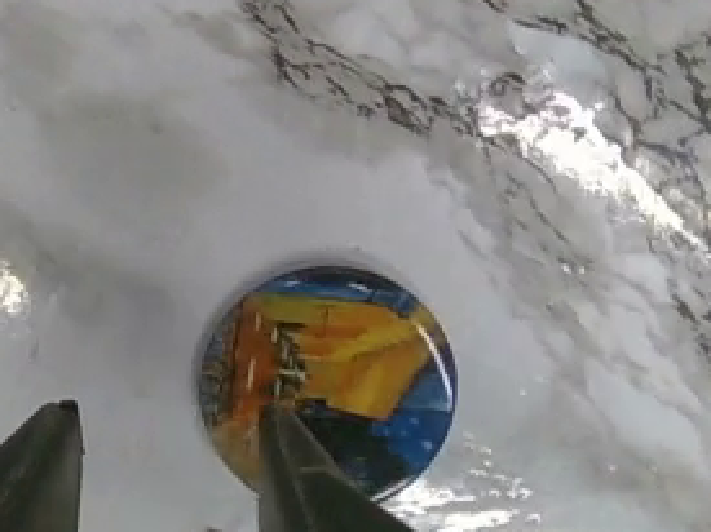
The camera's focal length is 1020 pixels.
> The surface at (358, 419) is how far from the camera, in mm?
175 mm
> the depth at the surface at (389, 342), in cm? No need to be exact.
17 cm
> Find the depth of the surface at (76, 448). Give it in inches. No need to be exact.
6 in
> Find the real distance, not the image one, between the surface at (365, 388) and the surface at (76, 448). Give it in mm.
50 mm
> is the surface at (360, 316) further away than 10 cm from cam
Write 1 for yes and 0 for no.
1
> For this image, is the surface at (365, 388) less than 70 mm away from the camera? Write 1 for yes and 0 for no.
0
